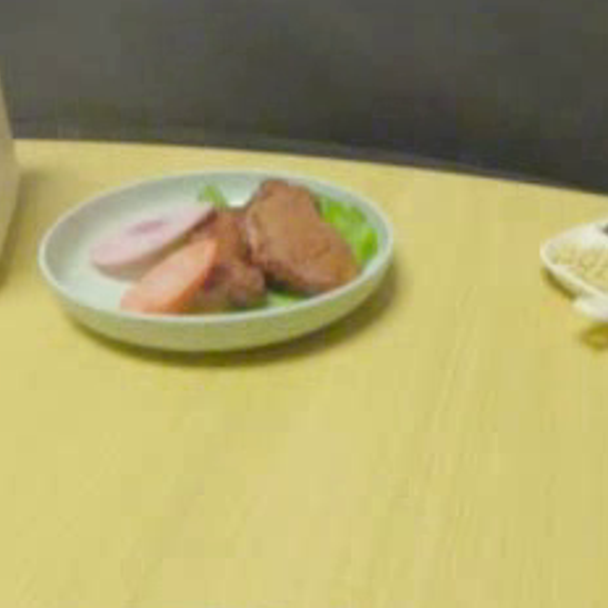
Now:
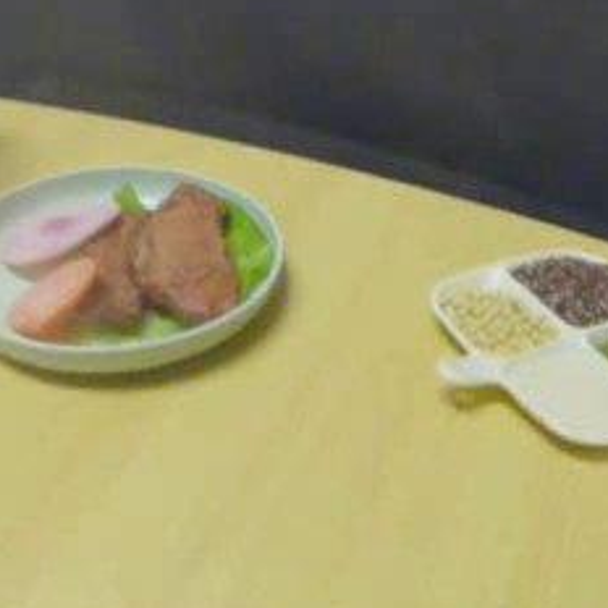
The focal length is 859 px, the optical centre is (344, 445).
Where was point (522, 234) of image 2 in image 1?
[596, 205]
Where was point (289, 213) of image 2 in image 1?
[377, 199]
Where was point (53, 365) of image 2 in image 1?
[184, 345]
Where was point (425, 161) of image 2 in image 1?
[473, 156]
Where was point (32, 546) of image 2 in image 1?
[216, 513]
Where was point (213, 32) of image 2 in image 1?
[247, 52]
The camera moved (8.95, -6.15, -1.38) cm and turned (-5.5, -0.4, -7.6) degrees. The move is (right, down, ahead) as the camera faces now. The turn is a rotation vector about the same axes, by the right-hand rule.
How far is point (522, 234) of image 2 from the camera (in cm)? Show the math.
Same point in image 1: (596, 205)
Lens distortion: too large to triangulate
Estimated depth ≈ 60.1 cm
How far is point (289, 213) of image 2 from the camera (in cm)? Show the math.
Same point in image 1: (377, 199)
Lens distortion: too large to triangulate
Estimated depth ≈ 59.3 cm
